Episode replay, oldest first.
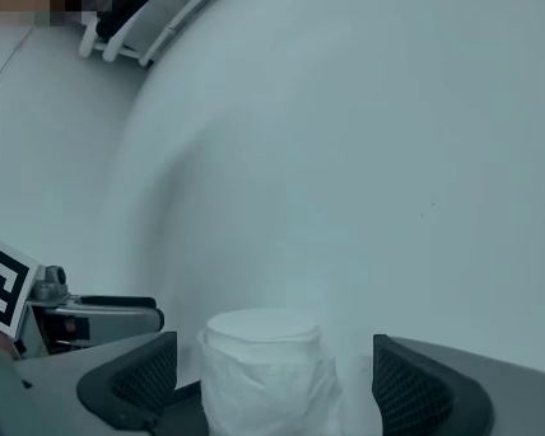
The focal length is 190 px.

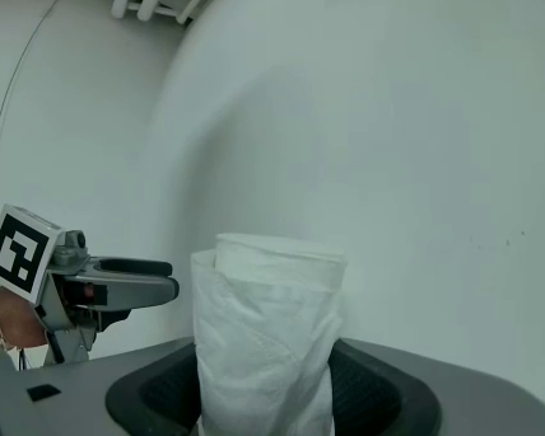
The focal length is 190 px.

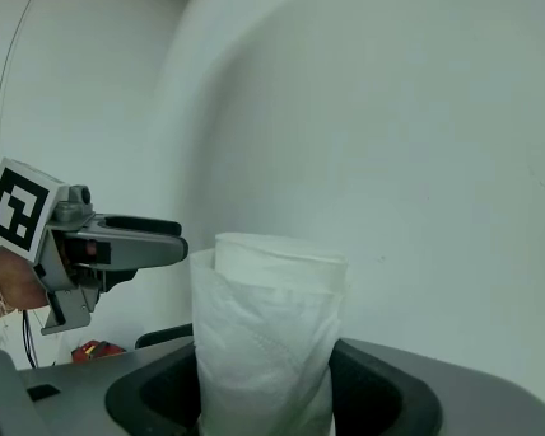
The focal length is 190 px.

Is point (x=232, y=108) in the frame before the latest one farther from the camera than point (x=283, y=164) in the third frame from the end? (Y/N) Y
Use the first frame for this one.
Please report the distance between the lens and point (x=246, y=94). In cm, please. 24.7cm
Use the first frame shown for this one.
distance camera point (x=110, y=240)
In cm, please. 54.1cm
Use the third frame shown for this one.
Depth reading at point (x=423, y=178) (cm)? 8.9cm
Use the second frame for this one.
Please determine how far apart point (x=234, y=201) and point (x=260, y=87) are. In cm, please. 14.8cm
